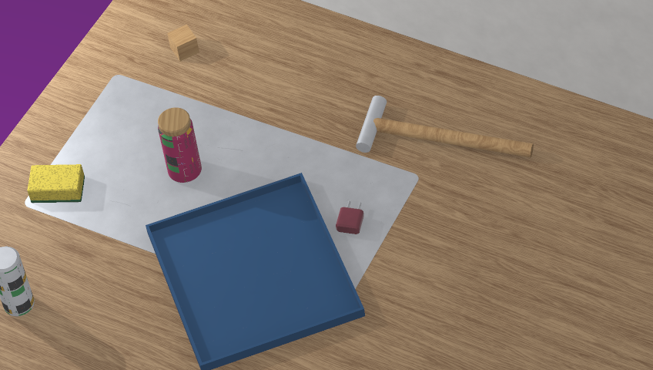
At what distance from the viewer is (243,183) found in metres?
3.724

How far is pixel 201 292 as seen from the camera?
3.585m

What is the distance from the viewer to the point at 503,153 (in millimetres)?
3707

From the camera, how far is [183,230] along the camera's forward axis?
3669 millimetres

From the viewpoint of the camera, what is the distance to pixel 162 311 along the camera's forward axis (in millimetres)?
3572

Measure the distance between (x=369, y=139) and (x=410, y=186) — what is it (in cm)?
11.7

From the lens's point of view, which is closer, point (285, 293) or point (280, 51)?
point (285, 293)

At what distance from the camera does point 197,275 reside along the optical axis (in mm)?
3607

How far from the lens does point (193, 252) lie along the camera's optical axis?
3.638 meters

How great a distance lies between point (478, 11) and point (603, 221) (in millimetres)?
512

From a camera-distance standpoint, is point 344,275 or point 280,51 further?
point 280,51

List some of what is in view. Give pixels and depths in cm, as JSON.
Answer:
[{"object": "tray", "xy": [253, 272], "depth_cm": 360.1}, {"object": "jar", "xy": [179, 145], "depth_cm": 364.9}]

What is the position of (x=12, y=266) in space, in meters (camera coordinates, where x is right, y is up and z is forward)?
(-0.512, -0.133, 3.490)

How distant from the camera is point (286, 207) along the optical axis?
12.073ft

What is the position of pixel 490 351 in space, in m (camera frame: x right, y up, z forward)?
(0.267, -0.269, 3.469)

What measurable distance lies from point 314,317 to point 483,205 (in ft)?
1.189

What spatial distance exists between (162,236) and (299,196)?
0.806 ft
